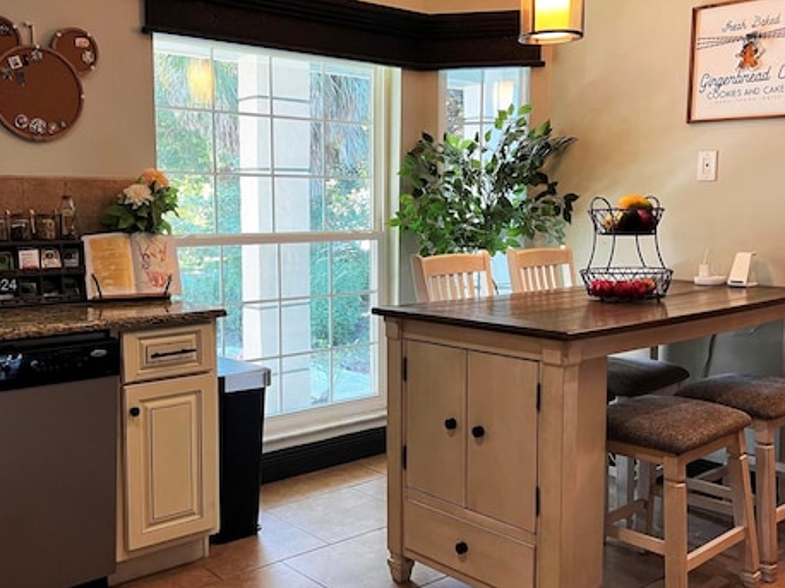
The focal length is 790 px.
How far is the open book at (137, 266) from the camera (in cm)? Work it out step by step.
Opposite edges: (84, 265), (179, 265)
Real span ≈ 34.2 cm
Apparent span = 179 - 84 = 95 px
Depth = focal length * real span / apparent span = 790 * 34.2 / 95 = 284.4 cm
